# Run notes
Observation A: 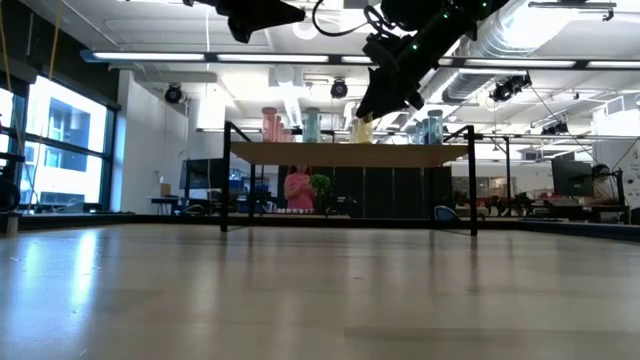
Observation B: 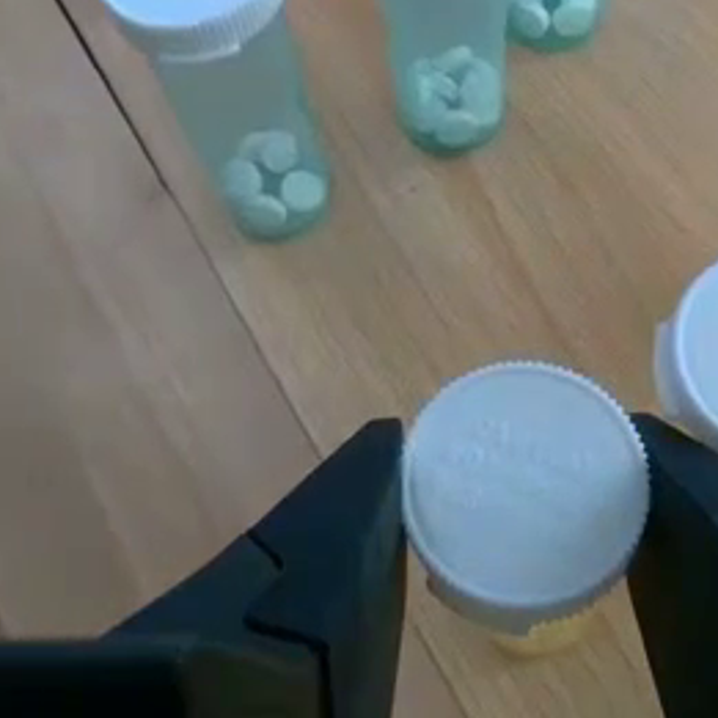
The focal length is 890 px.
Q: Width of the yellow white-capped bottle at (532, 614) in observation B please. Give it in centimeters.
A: 2.6 cm.
